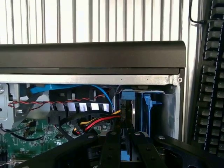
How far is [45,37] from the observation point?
34.3 cm

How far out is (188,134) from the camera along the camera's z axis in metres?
0.31

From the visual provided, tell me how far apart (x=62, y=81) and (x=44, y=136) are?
24.0cm

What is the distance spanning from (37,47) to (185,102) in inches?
12.03

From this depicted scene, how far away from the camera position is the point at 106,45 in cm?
15.4

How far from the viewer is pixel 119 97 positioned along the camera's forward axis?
18.0 cm

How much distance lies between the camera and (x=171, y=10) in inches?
12.13

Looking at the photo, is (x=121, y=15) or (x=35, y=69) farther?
(x=121, y=15)

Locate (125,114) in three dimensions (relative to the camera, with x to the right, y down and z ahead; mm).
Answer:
(17, 36, 173)

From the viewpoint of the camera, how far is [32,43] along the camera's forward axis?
34.7 centimetres

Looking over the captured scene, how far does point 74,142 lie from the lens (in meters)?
0.09

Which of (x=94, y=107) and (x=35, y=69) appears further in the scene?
(x=94, y=107)

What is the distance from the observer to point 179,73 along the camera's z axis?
0.14m

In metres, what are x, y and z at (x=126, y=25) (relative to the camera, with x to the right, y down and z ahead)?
(0.034, -0.140, 0.322)

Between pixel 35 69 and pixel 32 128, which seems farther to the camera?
pixel 32 128

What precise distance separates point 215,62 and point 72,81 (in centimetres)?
28.0

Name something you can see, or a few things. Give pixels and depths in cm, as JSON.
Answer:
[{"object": "blue-railed disk", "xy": [126, 104], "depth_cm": 17.3}]

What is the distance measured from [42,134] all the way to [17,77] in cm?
22.1
